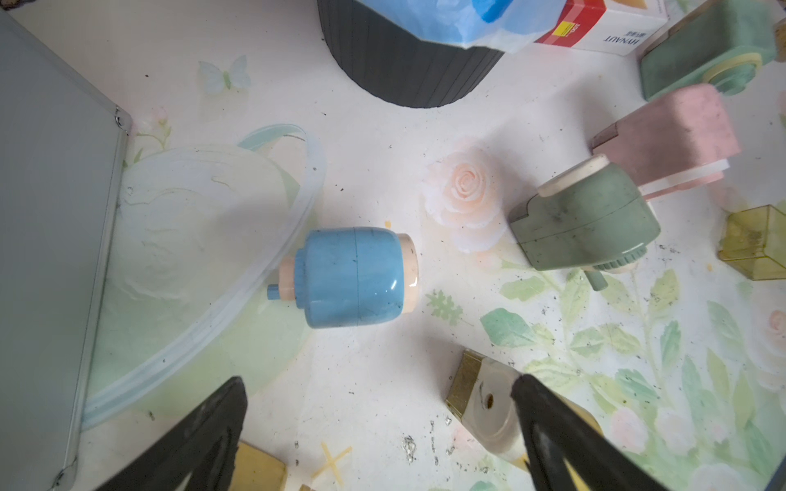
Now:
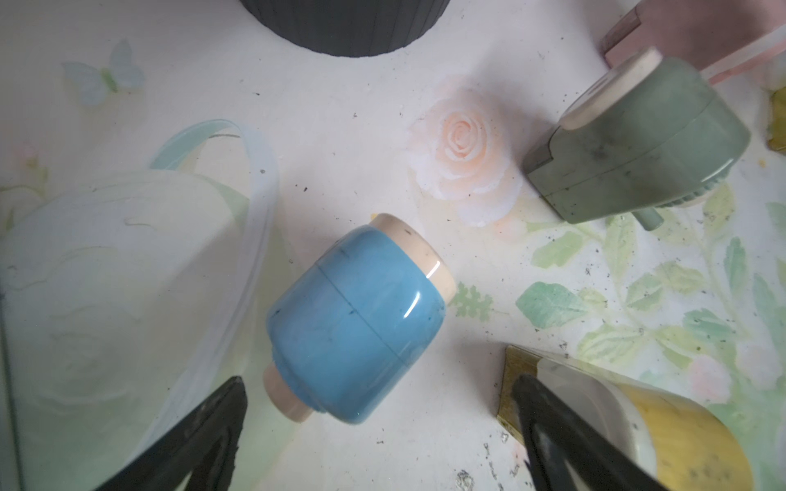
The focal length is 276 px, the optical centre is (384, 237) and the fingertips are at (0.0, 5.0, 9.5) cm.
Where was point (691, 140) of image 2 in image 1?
[615, 223]
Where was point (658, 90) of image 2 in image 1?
[599, 184]
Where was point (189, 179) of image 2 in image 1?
[263, 160]
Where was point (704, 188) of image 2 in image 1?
[624, 259]
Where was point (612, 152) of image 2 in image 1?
[565, 218]
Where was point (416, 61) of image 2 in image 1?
[444, 120]
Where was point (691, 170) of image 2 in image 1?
[613, 244]
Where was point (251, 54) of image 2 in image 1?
[327, 86]
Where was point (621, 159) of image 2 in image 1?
[570, 225]
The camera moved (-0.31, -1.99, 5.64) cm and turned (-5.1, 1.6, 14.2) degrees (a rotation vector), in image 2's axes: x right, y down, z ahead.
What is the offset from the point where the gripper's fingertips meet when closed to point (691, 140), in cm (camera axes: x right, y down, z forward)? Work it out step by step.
In image 1: (615, 223)
Lens distortion: small
Corrected for the turn = (615, 223) rotated by (5.1, -1.6, -14.2) degrees = (593, 144)
Disparity in x = 593 - 691 = -98 px
Pixels from centre = 593 - 384 = 209 px
Depth = (focal length · move right - pixels from centre · move ahead) / disparity = (276 · (-0.31) - 209 · 5.64) / (-98) = (-85.56 - 1178.76) / (-98) = -1264.32 / (-98) = 12.9 cm
Right of the camera ≈ 14.4 cm
Down from the camera ≈ -4.3 cm
Offset = (right, down, depth) - fingertips = (14.4, -4.3, 12.9) - (0.0, 5.0, 9.5) = (14.4, -9.3, 3.4) cm
Would the fingertips close on that exact spot? no
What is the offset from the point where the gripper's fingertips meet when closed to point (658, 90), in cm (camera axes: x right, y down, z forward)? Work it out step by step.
In image 1: (599, 184)
Lens distortion: small
Corrected for the turn = (599, 184) rotated by (5.1, -1.6, -14.2) degrees = (570, 108)
Disparity in x = 570 - 658 = -88 px
Pixels from centre = 570 - 384 = 186 px
Depth = (focal length · move right - pixels from centre · move ahead) / disparity = (276 · (-0.31) - 186 · 5.64) / (-88) = (-85.56 - 1049.04) / (-88) = -1134.6 / (-88) = 12.9 cm
Right of the camera ≈ 12.9 cm
Down from the camera ≈ -6.5 cm
Offset = (right, down, depth) - fingertips = (12.9, -6.5, 12.9) - (0.0, 5.0, 9.5) = (12.9, -11.5, 3.4) cm
Would the fingertips close on that exact spot? no
